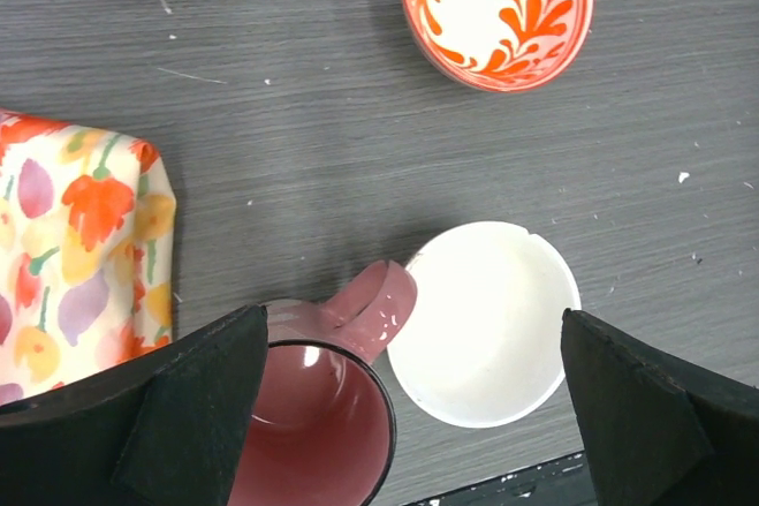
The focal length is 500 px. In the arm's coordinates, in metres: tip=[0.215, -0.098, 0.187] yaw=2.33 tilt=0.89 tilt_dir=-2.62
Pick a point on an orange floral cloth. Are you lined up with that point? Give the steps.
Orange floral cloth: at (53, 196)
Spot straight below the gripper: (372, 296)
Error right in the picture ~ -0.139 m
Error up in the picture ~ 0.045 m
Picture right, in the arm's axes = (cos(yaw), sin(yaw)) = (cos(2.33), sin(2.33)) = (-0.688, 0.725)
Picture up, in the arm's axes = (-sin(yaw), cos(yaw)) = (-0.725, -0.688)
Move = error right * picture right + error up * picture up = -0.139 * (-0.688, 0.725) + 0.045 * (-0.725, -0.688) = (0.063, -0.132) m
Goal = tip + move = (0.215, -0.098) + (0.063, -0.132) = (0.278, -0.230) m
Distance to move = sqrt(0.063**2 + (-0.132)**2) = 0.146 m
Lined up (within 0.02 m)? 0.146 >= 0.02, so no
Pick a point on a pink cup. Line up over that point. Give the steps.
Pink cup: at (315, 465)
Spot straight below the gripper: (372, 296)
Error right in the picture ~ -0.022 m
Error up in the picture ~ -0.086 m
Picture right, in the arm's axes = (cos(yaw), sin(yaw)) = (cos(2.33), sin(2.33)) = (-0.688, 0.725)
Picture up, in the arm's axes = (-sin(yaw), cos(yaw)) = (-0.725, -0.688)
Move = error right * picture right + error up * picture up = -0.022 * (-0.688, 0.725) + (-0.086) * (-0.725, -0.688) = (0.077, 0.043) m
Goal = tip + move = (0.215, -0.098) + (0.077, 0.043) = (0.292, -0.055) m
Distance to move = sqrt(0.077**2 + 0.043**2) = 0.088 m
Already lined up (within 0.02 m)? 0.088 >= 0.02, so no
